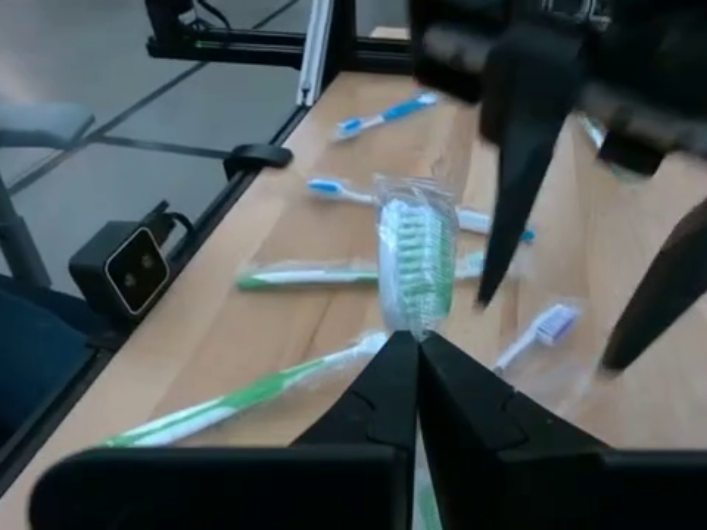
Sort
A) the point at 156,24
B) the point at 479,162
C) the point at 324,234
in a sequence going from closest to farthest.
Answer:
the point at 324,234
the point at 479,162
the point at 156,24

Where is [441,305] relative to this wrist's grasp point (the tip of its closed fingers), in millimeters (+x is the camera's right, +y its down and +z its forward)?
(8, -9, 7)

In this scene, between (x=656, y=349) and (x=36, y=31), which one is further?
(x=36, y=31)

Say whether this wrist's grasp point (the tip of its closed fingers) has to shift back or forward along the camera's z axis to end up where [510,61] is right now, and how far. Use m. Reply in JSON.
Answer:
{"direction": "forward", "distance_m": 0.034}

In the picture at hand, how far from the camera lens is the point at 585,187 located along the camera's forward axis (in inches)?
15.81

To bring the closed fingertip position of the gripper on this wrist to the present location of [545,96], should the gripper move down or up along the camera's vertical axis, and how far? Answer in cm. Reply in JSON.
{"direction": "up", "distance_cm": 7.0}

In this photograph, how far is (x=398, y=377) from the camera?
0.259ft

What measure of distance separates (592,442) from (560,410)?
0.21m

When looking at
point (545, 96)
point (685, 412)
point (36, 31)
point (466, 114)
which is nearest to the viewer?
point (545, 96)

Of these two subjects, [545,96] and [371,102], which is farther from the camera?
[371,102]

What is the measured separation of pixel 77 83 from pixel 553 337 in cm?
324.6

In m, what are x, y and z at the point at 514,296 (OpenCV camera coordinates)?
(0.106, 0.021, 0.310)

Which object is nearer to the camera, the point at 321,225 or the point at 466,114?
the point at 321,225

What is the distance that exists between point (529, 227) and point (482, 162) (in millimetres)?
100

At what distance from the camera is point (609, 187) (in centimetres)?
40.0

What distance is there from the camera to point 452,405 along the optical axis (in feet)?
0.24

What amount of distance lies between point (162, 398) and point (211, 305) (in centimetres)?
7.0

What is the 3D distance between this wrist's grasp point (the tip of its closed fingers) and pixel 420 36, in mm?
117

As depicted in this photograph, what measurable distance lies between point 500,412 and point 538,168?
0.334ft

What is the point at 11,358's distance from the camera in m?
0.47

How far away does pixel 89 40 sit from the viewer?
335.0 centimetres

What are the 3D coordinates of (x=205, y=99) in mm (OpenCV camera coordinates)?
(-790, -887, 2568)

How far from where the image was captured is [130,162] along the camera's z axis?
209.9 centimetres

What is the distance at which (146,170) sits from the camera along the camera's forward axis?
6.700 feet

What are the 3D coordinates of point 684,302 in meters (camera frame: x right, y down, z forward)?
(0.093, 0.011, 0.130)

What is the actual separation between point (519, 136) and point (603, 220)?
0.868 ft

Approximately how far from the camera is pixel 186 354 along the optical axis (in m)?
0.29
